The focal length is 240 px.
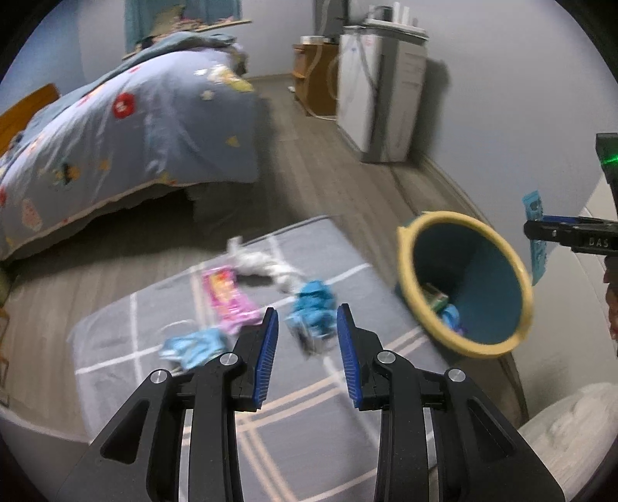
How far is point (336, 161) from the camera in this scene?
3.158 feet

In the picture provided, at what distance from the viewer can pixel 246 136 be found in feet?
1.685

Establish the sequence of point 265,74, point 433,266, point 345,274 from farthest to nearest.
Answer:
point 265,74
point 433,266
point 345,274

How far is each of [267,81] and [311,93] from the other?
5.341 ft

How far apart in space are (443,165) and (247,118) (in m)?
0.770

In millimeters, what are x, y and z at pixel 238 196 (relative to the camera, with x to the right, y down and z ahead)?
(-228, -187, 723)

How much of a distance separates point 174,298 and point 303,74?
58.92 inches

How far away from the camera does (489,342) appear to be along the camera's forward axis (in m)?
0.321

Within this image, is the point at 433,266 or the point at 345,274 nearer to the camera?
the point at 345,274

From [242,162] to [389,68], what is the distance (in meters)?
0.640

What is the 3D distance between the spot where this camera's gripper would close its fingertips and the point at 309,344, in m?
0.159

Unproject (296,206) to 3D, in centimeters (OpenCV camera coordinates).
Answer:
(-4.4, -16.0, 77.3)

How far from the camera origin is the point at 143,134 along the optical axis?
0.434 meters

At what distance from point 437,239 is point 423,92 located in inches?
31.94

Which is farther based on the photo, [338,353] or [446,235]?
[446,235]

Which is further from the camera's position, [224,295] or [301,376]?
[224,295]

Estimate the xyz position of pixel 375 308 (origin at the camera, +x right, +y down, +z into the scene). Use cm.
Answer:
(8.6, 6.9, 29.6)

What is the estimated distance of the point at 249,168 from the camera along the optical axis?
582 mm

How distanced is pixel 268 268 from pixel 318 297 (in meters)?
0.081

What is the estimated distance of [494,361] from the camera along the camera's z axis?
43.3cm

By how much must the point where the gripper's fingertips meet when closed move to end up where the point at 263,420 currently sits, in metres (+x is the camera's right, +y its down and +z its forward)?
(-0.051, 0.149, 0.083)

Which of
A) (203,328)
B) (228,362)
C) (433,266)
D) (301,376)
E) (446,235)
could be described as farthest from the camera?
(433,266)

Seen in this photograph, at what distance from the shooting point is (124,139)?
1.387 ft

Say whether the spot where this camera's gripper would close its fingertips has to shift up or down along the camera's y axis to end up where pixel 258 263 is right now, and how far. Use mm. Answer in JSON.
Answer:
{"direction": "up", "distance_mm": 23}

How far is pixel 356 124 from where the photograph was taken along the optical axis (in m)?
0.920

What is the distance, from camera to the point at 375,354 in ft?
0.255

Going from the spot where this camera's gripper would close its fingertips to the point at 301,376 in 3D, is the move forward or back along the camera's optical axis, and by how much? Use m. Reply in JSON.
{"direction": "forward", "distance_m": 0.117}
